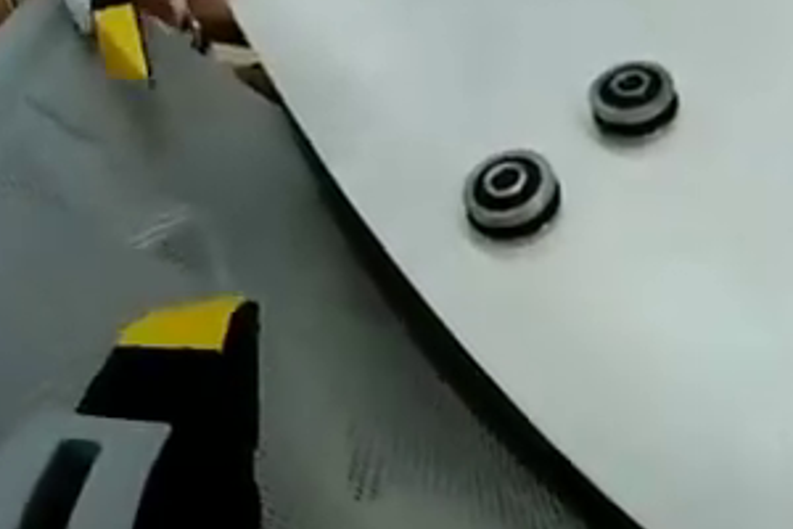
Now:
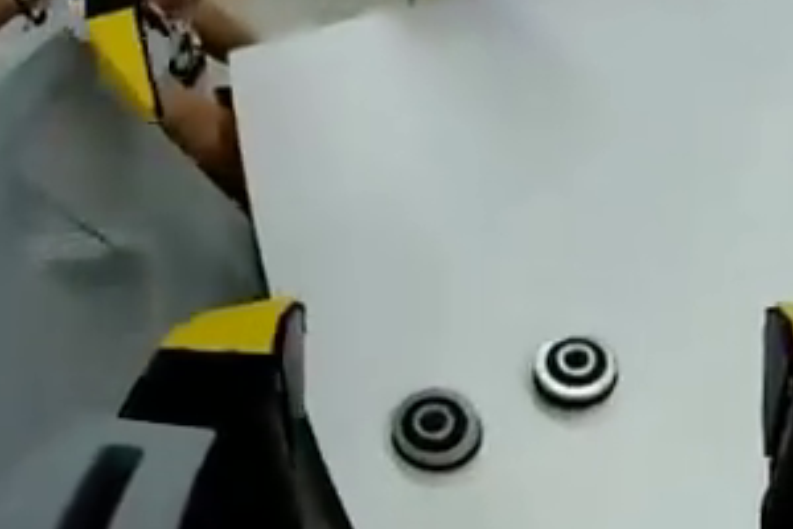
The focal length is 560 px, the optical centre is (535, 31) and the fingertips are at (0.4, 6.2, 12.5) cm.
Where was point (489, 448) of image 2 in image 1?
[564, 203]
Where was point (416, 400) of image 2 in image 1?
[485, 166]
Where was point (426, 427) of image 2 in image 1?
[499, 186]
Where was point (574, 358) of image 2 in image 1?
[628, 82]
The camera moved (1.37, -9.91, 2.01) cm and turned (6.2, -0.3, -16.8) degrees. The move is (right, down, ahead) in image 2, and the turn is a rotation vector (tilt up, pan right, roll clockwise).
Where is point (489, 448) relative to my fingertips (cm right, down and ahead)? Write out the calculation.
Match in image 1: (564, 203)
Lens distortion: too large to triangulate
Depth ~ 21.7 cm
Right of the camera ~ -2.3 cm
Down from the camera ~ 20.3 cm
From the fingertips = (right, down, depth) - fingertips = (-2.3, 20.3, 21.7) - (0.4, 6.2, 12.5) = (-2.7, 14.1, 9.2) cm
Between the fingers? no
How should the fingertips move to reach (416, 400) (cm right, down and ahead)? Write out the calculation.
Match in image 1: (485, 166)
Lens distortion: too large to triangulate
Depth ~ 22.4 cm
Right of the camera ~ -5.8 cm
Down from the camera ~ 17.8 cm
From the fingertips = (right, down, depth) - fingertips = (-5.8, 17.8, 22.4) - (0.4, 6.2, 12.5) = (-6.2, 11.6, 9.9) cm
Between the fingers? no
